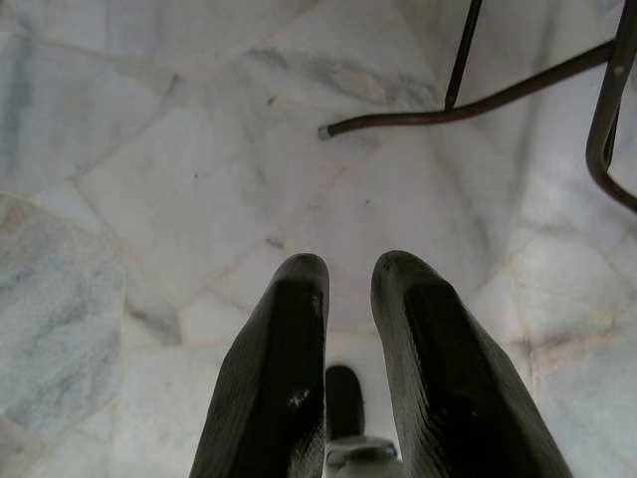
Guess how far the grey marble floor at pixel (149, 150) is from the lens. Reply in plain English. It's about 0.773 m away.
How long would a straight line from pixel (519, 168) to the grey marble floor at pixel (149, 150) be? Reply in plain English. About 0.704 m apart.
How far off is pixel (371, 385) from pixel (37, 178)? Reply in plain English. approx 0.735 m
depth from camera for pixel (9, 148)
Reply in plain English. Looks like 0.803 m.
